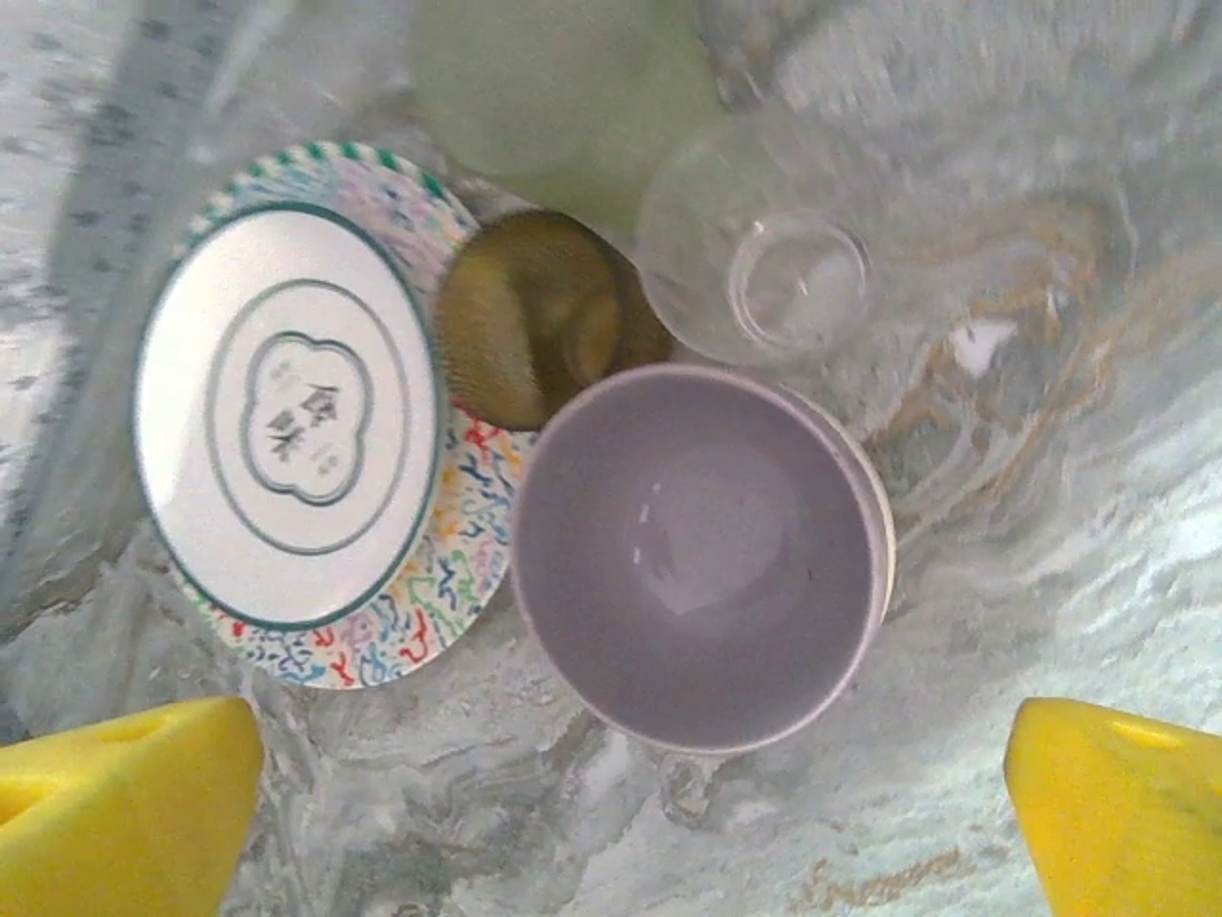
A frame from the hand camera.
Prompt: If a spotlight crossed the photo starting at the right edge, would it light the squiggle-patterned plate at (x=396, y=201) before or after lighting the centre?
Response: After.

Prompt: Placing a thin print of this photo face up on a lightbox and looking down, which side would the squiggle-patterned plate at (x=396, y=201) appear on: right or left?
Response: Left.

